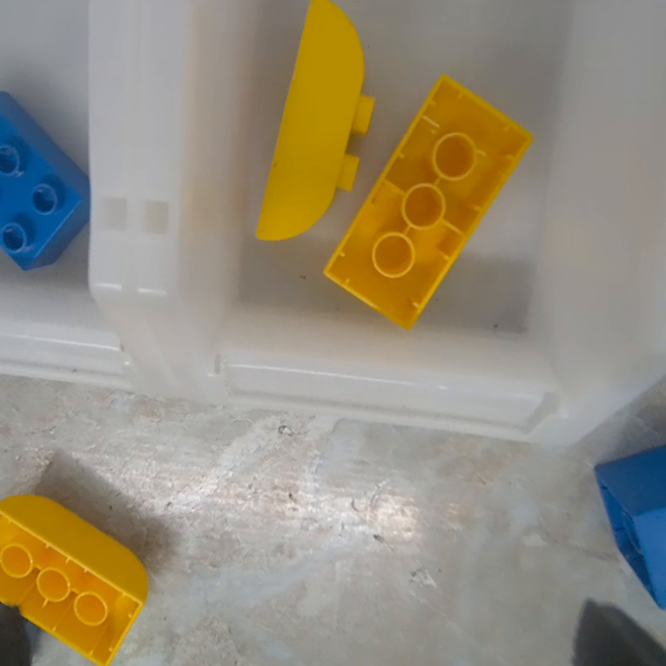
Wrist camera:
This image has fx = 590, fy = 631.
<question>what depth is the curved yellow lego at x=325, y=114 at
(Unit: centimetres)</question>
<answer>16.3 centimetres.</answer>
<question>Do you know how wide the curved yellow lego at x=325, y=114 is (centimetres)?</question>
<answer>About 2.3 centimetres across.</answer>
